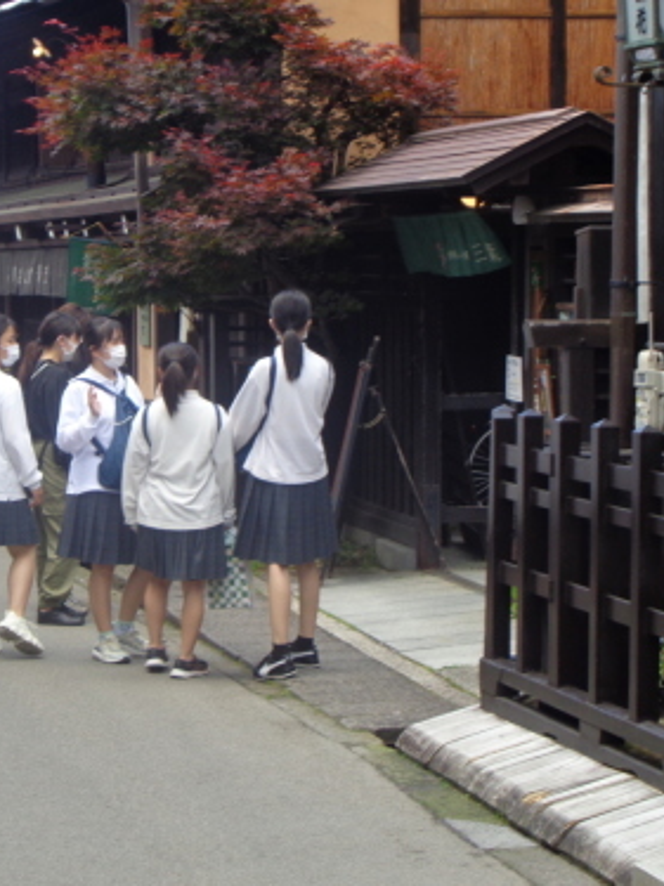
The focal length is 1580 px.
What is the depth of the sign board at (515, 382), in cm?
1006.2
